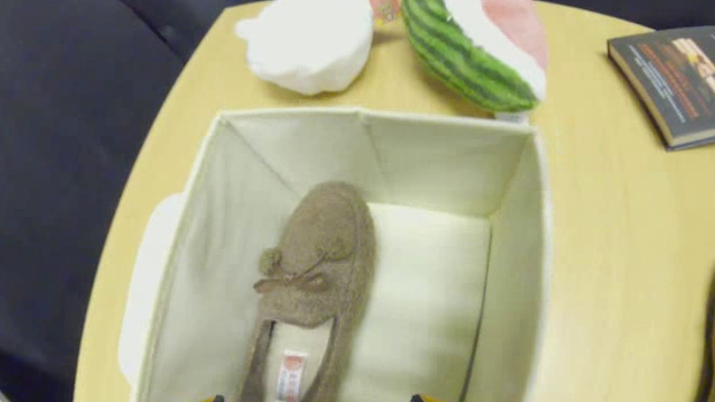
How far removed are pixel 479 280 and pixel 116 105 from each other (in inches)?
33.66

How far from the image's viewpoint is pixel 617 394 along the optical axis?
22.5 centimetres

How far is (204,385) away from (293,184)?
194mm

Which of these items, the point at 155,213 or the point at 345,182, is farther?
the point at 155,213

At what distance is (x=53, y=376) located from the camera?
26.04 inches

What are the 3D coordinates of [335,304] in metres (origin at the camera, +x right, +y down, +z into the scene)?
(-0.014, 0.077, 0.233)

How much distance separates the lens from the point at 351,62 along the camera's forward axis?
37.5 centimetres

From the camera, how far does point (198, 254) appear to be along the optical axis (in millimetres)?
201

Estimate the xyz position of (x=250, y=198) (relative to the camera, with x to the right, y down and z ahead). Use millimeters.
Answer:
(-75, -3, 254)

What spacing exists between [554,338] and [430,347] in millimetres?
113

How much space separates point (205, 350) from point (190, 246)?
80 mm

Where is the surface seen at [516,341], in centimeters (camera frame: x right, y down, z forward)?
(8.1, 7.7, 16.0)

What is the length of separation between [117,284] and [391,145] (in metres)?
0.391

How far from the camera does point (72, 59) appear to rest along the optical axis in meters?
0.558

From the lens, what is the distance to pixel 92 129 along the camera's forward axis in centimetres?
67.5

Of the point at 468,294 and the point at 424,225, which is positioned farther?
the point at 424,225

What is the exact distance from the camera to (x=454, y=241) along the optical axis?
12.23 inches

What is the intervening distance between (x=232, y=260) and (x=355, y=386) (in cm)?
15.9

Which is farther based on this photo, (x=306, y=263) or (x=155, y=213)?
(x=155, y=213)

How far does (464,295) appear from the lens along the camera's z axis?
0.289 m

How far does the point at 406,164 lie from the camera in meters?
0.246

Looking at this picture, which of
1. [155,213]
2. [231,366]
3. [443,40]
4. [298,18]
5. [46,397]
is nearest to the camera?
[231,366]

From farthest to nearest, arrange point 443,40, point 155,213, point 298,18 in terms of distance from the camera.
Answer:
point 155,213 → point 298,18 → point 443,40
